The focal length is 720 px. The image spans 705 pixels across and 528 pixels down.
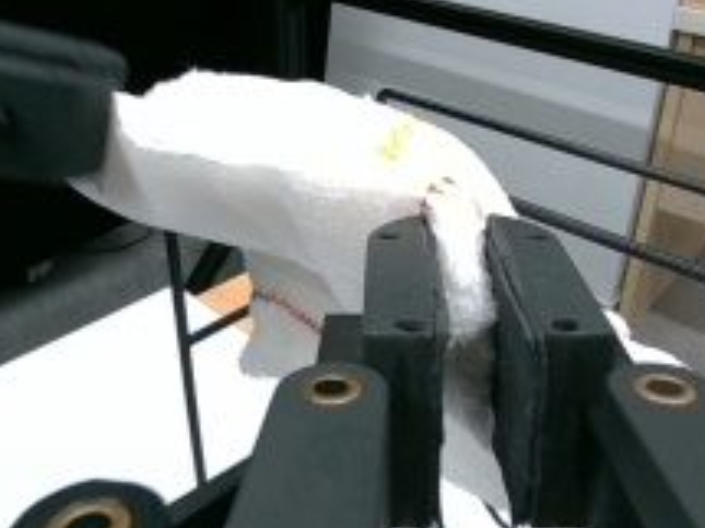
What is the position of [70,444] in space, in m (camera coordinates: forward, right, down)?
(0.481, -0.183, 0.117)

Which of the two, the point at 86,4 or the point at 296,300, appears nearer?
the point at 296,300

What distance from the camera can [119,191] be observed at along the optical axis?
0.529 feet

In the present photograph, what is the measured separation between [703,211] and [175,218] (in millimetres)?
1382

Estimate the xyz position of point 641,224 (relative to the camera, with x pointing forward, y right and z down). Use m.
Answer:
(1.416, 0.589, -0.080)

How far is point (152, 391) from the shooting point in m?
0.522

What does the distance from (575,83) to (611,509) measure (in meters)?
1.418

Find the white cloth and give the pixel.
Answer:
[293, 188]

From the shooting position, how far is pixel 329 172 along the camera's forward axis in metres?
0.106

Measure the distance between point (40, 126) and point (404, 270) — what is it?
0.340ft

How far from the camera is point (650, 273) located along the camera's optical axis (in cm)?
154.3

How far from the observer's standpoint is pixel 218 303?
62.2 cm

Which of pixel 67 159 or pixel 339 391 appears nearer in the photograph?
pixel 339 391

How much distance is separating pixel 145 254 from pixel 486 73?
100.8cm

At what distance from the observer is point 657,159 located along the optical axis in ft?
4.378

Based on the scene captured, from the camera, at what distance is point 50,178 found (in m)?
0.155

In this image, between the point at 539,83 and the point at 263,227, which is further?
the point at 539,83

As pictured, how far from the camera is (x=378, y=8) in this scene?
1279 mm
